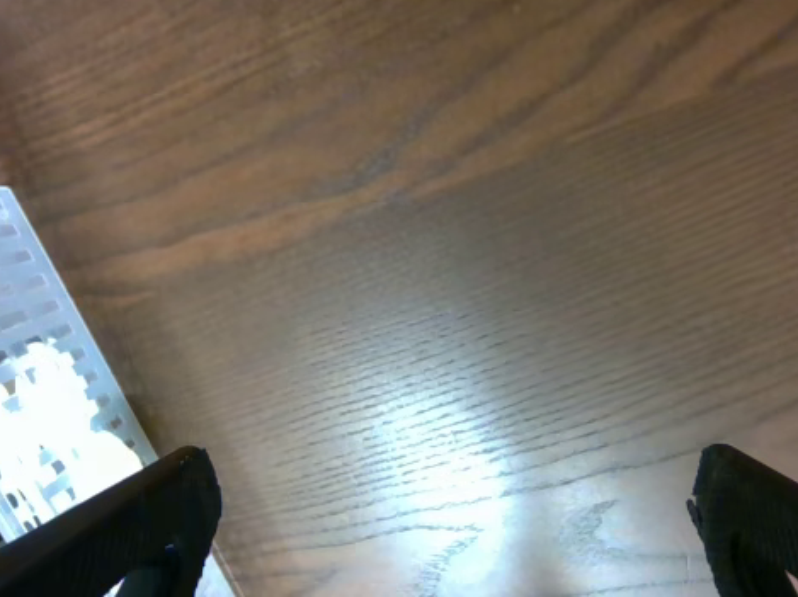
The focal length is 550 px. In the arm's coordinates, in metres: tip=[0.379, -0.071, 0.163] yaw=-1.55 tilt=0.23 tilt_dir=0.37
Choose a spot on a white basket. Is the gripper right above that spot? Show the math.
White basket: at (26, 434)
Spot straight below the gripper: (477, 285)
Gap right in the image ≈ -0.194 m
Gap up in the image ≈ -0.060 m
Image right, in the arm's axes = (cos(yaw), sin(yaw)) = (cos(-1.55), sin(-1.55)) = (0.021, -1.000)
Image up, in the arm's axes = (-sin(yaw), cos(yaw)) = (1.000, 0.021)
Move = gap right × image right + gap up × image up = -0.194 × (0.021, -1.000) + (-0.060) × (1.000, 0.021) = (-0.064, 0.193) m
New position = tip + move = (0.379, -0.071) + (-0.064, 0.193) = (0.315, 0.122) m
Length of the move = √((-0.064)² + 0.193²) = 0.203 m
Lined up (within 0.02 m)? 0.203 ≥ 0.02, so no
